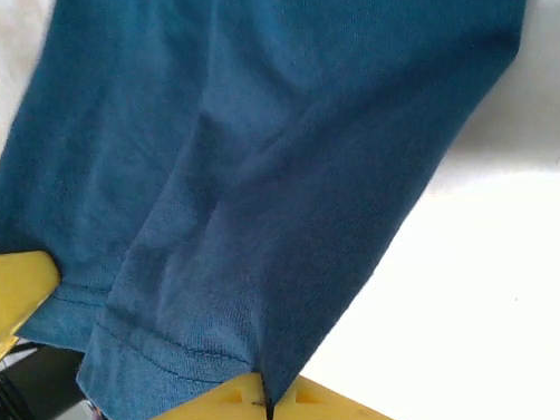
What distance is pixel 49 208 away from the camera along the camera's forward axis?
0.635 feet

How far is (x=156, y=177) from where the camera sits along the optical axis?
0.610 feet

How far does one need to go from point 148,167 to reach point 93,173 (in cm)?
2.7

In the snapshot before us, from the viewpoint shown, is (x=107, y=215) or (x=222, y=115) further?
(x=107, y=215)

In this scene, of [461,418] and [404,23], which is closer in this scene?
[404,23]

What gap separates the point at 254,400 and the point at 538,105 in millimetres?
105

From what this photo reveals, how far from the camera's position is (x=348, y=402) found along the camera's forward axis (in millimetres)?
76

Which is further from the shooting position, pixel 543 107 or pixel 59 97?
pixel 59 97

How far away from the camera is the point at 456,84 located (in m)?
0.122

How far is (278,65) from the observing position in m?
0.152

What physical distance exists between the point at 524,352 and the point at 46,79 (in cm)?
22.3

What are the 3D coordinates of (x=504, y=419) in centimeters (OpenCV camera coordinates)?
(8.2, 7.7, 15.7)

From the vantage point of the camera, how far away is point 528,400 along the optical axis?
0.149 m

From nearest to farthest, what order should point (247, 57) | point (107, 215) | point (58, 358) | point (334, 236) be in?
point (334, 236) < point (247, 57) < point (107, 215) < point (58, 358)

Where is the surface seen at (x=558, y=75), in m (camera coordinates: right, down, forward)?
(0.071, -0.034, 0.114)

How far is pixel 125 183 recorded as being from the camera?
0.189m

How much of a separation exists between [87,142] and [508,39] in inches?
6.57

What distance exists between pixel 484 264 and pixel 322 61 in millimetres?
84

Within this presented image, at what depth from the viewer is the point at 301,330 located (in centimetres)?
9.9

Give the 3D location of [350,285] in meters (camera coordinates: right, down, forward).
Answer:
(0.018, 0.019, 0.109)

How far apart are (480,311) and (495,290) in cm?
1.1

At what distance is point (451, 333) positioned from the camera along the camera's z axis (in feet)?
0.521

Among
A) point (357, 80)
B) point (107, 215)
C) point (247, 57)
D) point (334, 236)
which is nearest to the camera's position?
point (334, 236)
